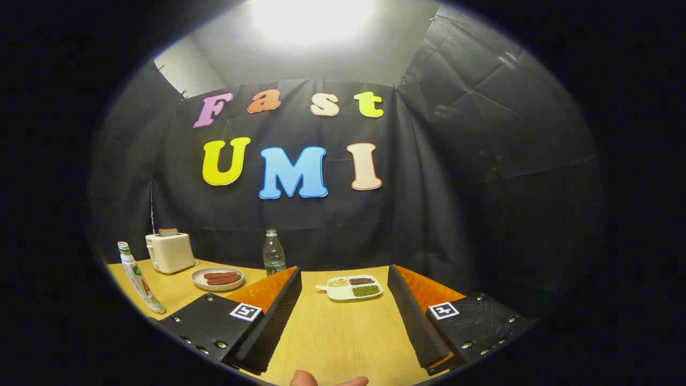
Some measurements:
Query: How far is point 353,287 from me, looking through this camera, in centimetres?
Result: 43.3 centimetres.
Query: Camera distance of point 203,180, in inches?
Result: 27.3 inches.
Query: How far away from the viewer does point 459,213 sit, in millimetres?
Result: 673 millimetres.
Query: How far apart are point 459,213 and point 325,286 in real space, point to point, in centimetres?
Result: 64.2 centimetres.
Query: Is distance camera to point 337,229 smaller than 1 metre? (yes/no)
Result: Yes.
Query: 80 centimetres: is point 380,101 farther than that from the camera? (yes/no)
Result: Yes.
